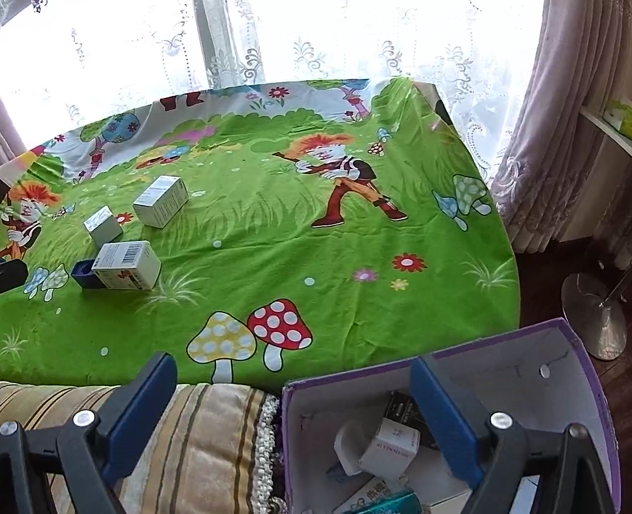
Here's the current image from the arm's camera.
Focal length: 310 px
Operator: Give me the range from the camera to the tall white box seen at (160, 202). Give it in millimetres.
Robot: 358 millimetres
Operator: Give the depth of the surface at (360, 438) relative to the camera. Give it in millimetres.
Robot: 270 millimetres
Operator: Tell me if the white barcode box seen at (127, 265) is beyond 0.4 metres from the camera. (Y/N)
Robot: N
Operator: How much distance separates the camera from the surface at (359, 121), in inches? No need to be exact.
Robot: 22 inches
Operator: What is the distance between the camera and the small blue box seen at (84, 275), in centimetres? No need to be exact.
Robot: 29 centimetres
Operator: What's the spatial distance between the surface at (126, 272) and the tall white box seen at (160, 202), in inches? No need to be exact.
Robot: 5 inches
